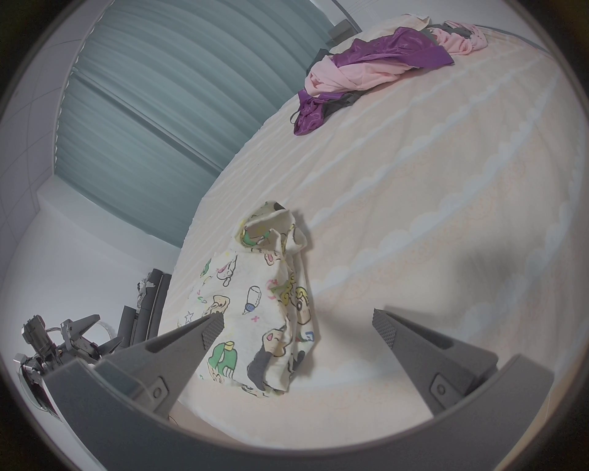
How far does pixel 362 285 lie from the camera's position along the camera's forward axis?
118 mm

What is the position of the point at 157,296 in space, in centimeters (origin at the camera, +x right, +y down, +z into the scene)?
(-183.4, 80.2, 165.0)

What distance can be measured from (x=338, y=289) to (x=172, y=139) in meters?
1.860

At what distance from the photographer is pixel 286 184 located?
0.917 feet

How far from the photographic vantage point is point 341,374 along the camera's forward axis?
91 millimetres

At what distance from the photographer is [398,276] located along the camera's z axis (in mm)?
101

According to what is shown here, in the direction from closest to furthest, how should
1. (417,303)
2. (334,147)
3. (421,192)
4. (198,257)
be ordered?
(417,303)
(421,192)
(334,147)
(198,257)

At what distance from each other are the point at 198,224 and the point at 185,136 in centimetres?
104.8

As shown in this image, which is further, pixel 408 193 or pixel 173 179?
pixel 173 179

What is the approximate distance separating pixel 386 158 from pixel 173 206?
2.206m

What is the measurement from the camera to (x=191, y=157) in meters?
1.328

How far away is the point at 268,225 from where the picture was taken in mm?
172

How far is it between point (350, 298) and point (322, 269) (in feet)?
0.136

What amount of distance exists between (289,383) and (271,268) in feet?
0.368

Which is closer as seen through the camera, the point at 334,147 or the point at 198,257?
the point at 334,147

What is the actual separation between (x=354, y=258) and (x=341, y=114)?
31.3 centimetres

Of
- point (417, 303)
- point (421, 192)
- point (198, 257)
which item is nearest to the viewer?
point (417, 303)

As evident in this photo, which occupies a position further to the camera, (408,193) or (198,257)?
(198,257)

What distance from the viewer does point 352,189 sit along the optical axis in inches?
6.69

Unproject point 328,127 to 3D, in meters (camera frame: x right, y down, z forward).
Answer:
(0.071, -0.223, 0.281)

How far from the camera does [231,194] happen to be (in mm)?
550

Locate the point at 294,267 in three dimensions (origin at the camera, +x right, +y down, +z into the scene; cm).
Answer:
(0.1, 3.2, 16.5)

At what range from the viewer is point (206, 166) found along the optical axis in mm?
1437
